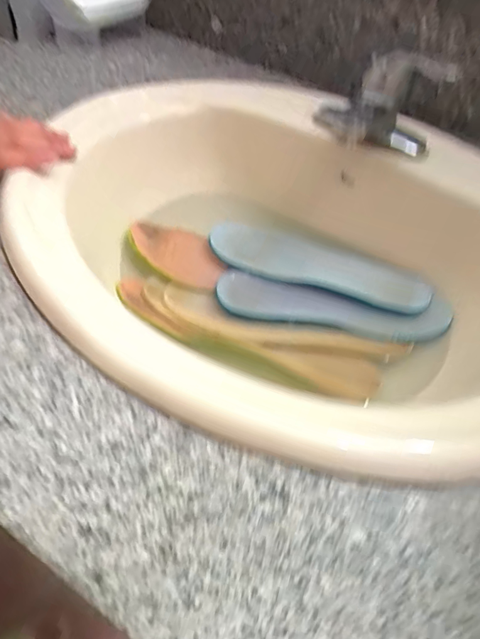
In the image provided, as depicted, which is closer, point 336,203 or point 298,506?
point 298,506

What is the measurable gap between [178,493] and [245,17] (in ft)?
1.923

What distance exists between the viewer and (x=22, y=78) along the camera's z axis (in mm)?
525

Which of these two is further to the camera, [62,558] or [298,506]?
[298,506]

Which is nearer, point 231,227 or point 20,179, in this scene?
point 20,179

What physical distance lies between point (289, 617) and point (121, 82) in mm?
562

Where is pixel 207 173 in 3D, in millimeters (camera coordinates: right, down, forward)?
(-38, -170, 518)

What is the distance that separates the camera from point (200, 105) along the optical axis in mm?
502

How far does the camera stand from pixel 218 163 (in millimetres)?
514

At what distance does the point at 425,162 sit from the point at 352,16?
192mm

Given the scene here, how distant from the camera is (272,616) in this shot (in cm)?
20.1

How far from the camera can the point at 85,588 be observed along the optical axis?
203mm

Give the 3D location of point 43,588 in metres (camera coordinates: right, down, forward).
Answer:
(-0.352, 0.482, 0.798)

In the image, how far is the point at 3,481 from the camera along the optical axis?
228 millimetres

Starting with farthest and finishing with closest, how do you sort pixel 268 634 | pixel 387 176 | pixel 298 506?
pixel 387 176, pixel 298 506, pixel 268 634

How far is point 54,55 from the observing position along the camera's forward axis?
569 mm

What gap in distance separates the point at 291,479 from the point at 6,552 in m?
0.786

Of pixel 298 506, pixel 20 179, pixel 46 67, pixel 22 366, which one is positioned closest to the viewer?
pixel 298 506

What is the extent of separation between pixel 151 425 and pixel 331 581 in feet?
0.400

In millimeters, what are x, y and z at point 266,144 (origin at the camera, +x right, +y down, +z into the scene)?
(29, -194, 493)

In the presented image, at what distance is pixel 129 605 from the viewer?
0.652 ft

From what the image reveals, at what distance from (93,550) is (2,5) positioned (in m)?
0.646

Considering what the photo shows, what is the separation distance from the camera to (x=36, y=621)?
77.1 cm
